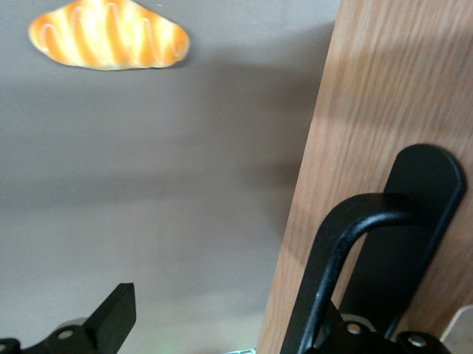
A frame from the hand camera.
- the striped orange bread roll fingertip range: 9in.
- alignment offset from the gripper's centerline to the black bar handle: Right: 2in; up: 1in.
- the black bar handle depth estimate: 4in.
